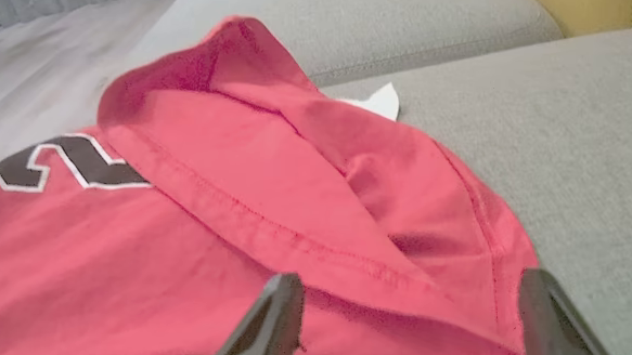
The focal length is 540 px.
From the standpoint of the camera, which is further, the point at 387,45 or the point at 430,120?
the point at 387,45

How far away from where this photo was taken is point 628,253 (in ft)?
0.596

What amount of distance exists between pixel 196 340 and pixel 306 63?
1.467 feet

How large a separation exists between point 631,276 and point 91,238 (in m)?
0.211

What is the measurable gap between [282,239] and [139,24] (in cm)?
285.1

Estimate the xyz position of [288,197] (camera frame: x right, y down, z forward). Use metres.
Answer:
(-0.010, 0.008, 0.220)

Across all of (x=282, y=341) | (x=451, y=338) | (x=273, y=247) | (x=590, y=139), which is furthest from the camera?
(x=590, y=139)

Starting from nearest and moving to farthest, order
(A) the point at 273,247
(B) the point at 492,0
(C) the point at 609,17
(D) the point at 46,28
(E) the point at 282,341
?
(E) the point at 282,341 → (A) the point at 273,247 → (C) the point at 609,17 → (B) the point at 492,0 → (D) the point at 46,28

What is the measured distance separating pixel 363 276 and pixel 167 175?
0.362ft

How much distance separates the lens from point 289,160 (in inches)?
9.53

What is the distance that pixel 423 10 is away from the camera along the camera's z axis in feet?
2.003

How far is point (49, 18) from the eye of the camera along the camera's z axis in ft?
11.767

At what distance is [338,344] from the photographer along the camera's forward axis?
166 millimetres

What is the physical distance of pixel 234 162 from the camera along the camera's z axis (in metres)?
0.248

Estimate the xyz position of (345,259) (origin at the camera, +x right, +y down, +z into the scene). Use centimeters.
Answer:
(1.0, 2.8, 18.4)

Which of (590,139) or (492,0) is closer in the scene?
(590,139)

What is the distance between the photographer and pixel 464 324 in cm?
14.4

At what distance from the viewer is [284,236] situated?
0.203 m

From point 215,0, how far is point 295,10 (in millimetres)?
246

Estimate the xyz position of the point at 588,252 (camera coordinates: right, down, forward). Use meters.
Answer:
(0.102, 0.027, 0.187)

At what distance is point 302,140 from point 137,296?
0.326 feet

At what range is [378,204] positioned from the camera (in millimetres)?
231

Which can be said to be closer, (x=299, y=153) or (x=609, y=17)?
(x=299, y=153)
